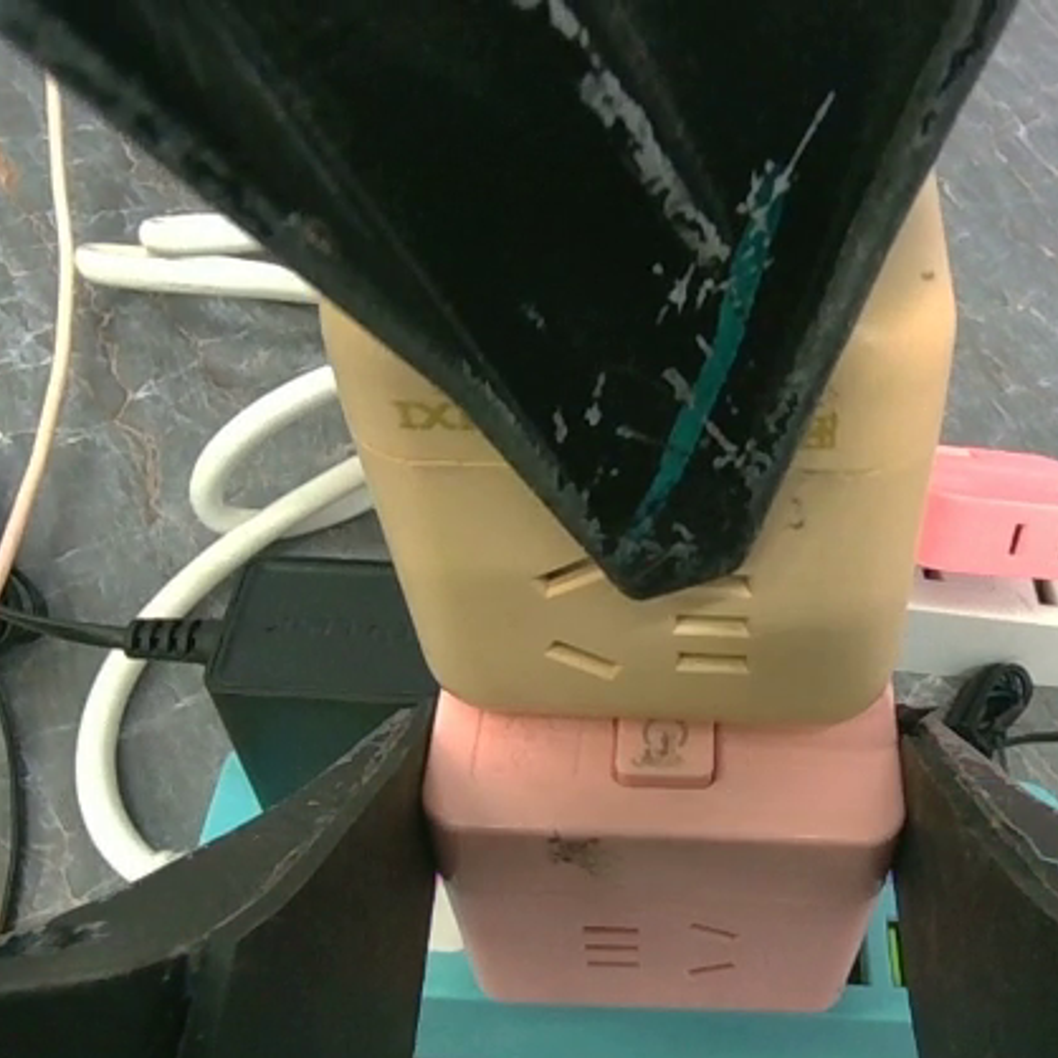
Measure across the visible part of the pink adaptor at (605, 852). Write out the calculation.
Physical size ≈ 5.4 cm
Edges: (439, 852), (892, 852)
Apparent size = 892 - 439 = 453 px
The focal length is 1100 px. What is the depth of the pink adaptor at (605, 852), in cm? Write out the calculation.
Depth = focal length * physical size / apparent size = 1100 * 5.4 / 453 = 13.1 cm
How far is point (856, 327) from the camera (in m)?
0.088
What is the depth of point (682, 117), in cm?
6.6
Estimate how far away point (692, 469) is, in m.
0.090
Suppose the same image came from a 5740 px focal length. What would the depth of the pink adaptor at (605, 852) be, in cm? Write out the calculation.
Depth = focal length * physical size / apparent size = 5740 * 5.4 / 453 = 68.4 cm
